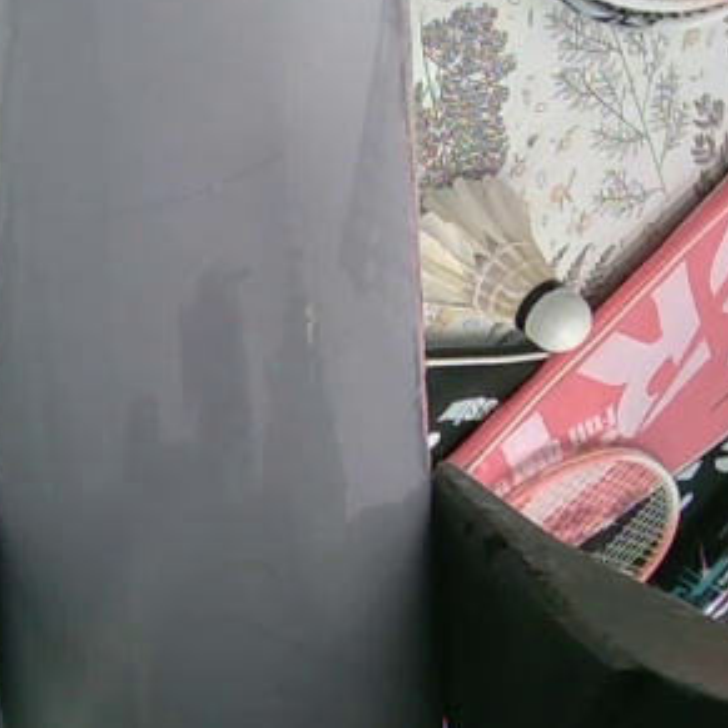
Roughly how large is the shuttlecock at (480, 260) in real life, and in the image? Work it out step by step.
Real size ≈ 7.9 cm
Endpoints: (436, 190), (534, 345)
Size in the image = √((534 - 436)² + (345 - 190)²) = 183 px
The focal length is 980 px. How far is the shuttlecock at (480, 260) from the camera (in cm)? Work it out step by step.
Depth = focal length · real size / size in the image = 980 · 7.9 / 183 = 42.3 cm
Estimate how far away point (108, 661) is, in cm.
11.0
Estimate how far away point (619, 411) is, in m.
0.560
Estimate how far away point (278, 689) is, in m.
0.109
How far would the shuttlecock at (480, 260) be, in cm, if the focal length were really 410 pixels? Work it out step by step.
Depth = focal length · real size / size in the image = 410 · 7.9 / 183 = 17.7 cm
